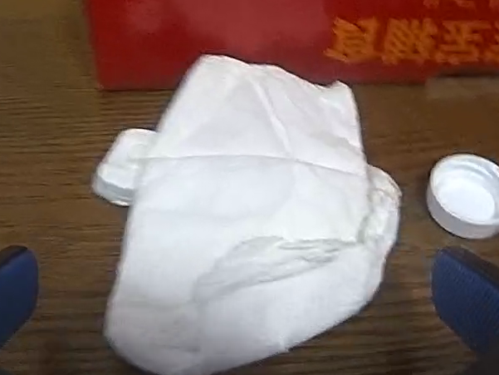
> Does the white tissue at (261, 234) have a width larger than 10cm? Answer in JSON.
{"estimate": false}
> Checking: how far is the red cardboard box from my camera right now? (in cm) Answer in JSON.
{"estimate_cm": 21.1}
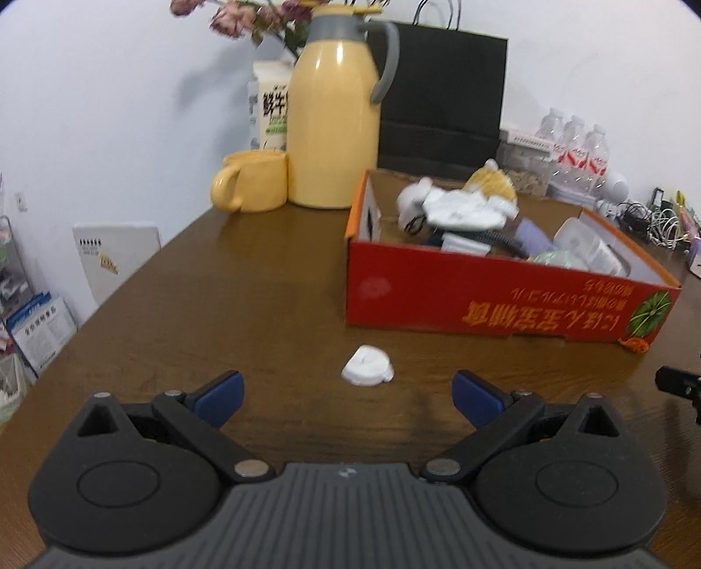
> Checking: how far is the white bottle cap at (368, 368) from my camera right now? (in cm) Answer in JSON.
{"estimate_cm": 19.7}
